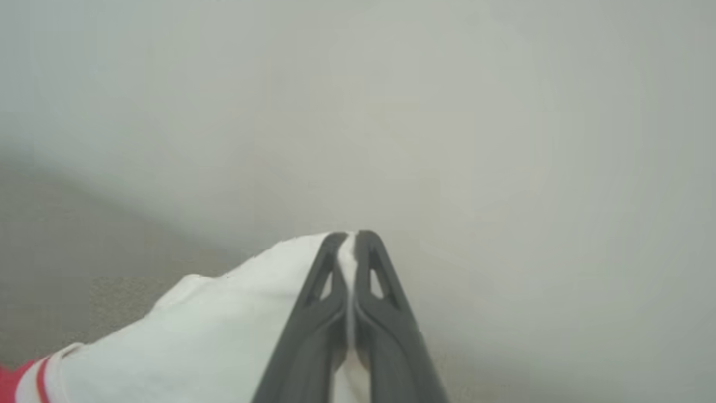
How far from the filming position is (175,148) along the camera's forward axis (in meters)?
0.528

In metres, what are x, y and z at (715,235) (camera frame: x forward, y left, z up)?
(0.384, -0.343, -0.031)

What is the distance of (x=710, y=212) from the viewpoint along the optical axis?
378mm

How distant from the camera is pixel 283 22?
0.427m

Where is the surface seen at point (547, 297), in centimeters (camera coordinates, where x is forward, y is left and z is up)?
(45.8, -21.4, -10.8)

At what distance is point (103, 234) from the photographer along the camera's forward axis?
0.399 meters

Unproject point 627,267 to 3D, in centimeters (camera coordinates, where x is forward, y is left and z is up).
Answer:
(41.9, -28.0, -6.8)

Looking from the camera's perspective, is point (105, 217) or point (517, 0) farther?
point (105, 217)

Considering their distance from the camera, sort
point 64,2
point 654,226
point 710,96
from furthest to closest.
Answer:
1. point 64,2
2. point 654,226
3. point 710,96

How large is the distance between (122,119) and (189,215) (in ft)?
0.474

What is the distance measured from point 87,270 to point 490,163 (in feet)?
1.257

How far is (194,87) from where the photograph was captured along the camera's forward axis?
19.12 inches

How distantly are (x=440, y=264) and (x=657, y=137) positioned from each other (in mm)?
244

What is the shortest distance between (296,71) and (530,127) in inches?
9.45

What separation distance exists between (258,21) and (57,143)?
0.370 metres

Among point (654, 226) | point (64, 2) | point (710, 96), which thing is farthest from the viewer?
point (64, 2)

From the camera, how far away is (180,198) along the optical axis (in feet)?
1.829

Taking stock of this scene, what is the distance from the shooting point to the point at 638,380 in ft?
1.517

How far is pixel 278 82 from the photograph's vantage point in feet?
1.487

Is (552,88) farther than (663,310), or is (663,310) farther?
(663,310)

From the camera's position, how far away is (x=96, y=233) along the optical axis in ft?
1.309

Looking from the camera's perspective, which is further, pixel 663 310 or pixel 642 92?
pixel 663 310

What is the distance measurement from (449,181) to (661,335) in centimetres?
29.2
